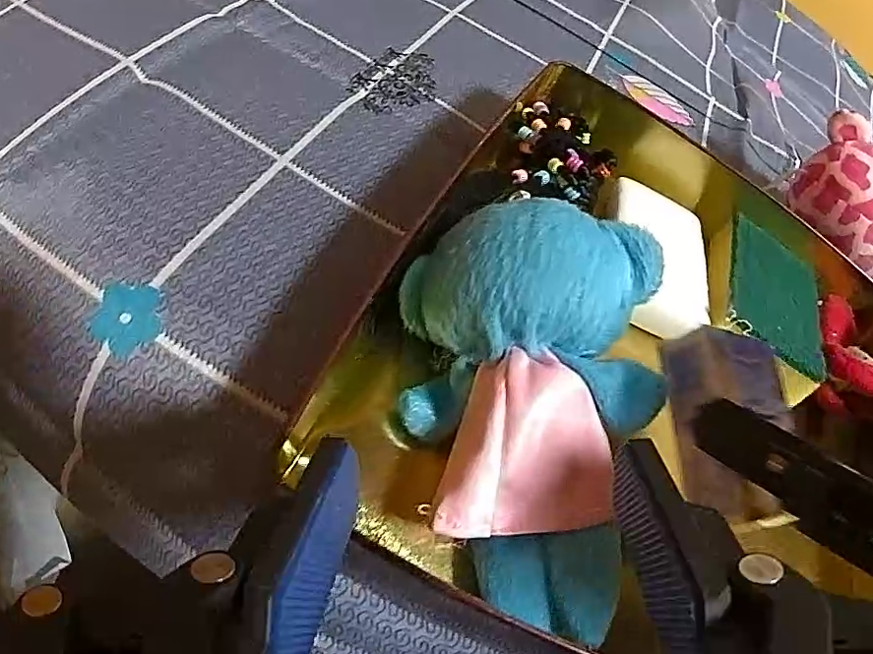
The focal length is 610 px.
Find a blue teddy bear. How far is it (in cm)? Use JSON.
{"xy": [528, 287], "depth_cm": 18.4}
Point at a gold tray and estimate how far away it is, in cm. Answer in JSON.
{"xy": [380, 358], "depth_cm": 21.8}
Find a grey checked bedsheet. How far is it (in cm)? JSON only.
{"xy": [145, 105], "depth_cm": 24.2}
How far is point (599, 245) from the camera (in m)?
0.192
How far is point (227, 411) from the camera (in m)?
0.188
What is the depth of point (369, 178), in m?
0.277
